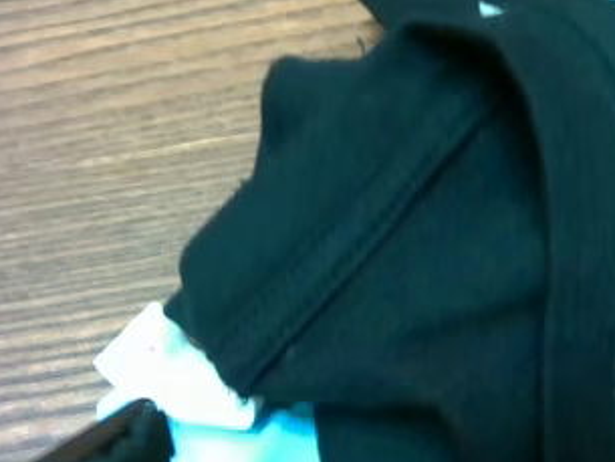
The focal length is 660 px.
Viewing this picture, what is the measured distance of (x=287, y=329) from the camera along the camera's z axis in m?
0.132

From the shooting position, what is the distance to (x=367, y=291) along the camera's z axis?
125 mm

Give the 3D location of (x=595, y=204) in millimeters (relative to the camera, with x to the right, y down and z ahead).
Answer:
(49, -4, 106)

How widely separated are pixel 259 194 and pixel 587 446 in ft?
0.265

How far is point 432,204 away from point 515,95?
2.6cm

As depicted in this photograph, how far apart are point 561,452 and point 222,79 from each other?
160 millimetres

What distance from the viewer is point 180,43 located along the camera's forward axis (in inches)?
9.19

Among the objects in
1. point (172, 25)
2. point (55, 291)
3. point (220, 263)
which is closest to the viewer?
point (220, 263)

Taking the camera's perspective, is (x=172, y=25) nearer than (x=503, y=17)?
No

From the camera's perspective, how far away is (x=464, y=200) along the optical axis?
0.399 feet

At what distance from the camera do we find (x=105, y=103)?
223 mm

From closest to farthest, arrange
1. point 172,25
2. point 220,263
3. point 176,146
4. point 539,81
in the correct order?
1. point 539,81
2. point 220,263
3. point 176,146
4. point 172,25

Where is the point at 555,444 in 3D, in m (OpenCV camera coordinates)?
(0.043, 0.037, 0.109)

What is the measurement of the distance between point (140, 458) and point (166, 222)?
0.359 feet

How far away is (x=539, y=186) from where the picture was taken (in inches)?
4.51

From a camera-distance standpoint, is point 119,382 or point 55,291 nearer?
point 119,382

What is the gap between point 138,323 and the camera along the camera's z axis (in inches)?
6.30

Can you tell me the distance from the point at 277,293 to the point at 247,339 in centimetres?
1.1

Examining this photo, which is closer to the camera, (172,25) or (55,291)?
(55,291)

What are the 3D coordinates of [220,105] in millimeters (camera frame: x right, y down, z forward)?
(-27, -40, 216)

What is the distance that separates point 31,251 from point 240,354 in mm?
87

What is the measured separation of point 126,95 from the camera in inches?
8.80

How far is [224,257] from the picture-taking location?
0.467 feet
